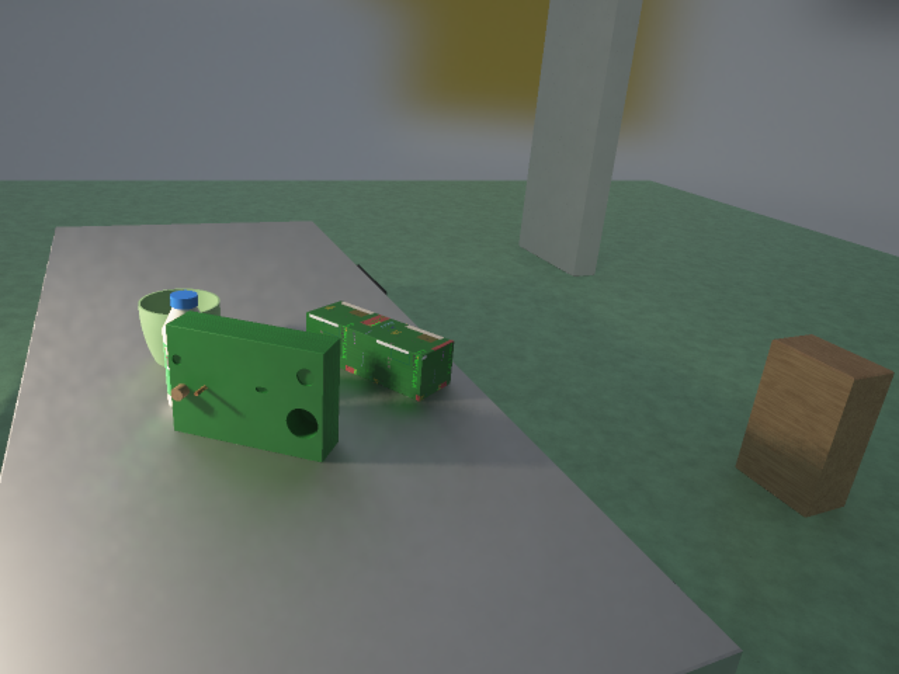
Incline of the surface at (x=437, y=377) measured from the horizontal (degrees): 90
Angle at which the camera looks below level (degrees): 23
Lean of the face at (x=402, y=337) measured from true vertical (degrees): 90
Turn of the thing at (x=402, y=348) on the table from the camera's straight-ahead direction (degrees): 57
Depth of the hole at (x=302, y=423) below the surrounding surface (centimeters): 4
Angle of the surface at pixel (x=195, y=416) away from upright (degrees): 0
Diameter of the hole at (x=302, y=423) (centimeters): 4
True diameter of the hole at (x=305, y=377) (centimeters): 2
